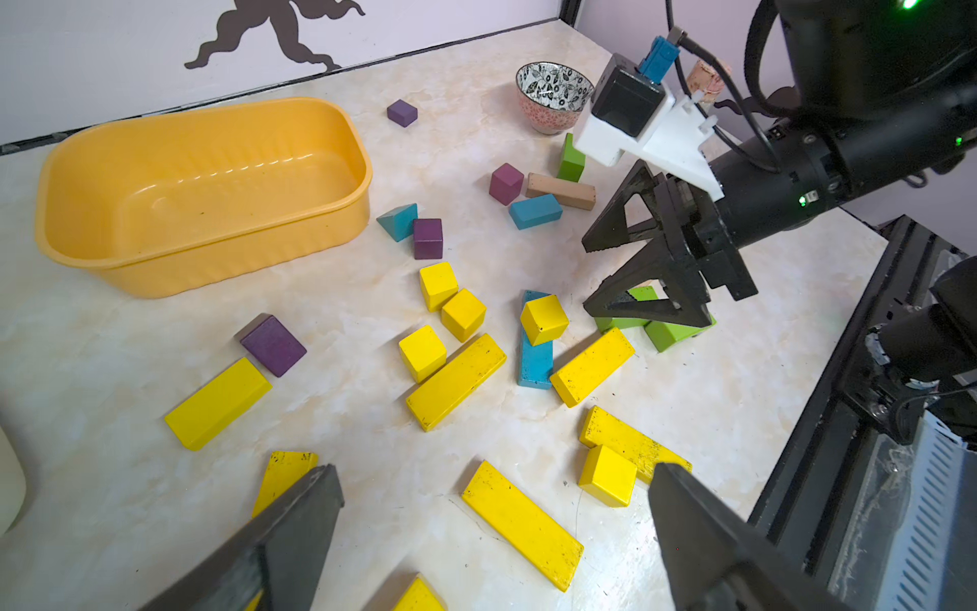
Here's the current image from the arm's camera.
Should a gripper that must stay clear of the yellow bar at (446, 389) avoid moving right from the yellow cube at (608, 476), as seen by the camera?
no
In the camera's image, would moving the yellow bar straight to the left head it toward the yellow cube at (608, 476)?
no
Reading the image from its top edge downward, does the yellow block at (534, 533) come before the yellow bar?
no
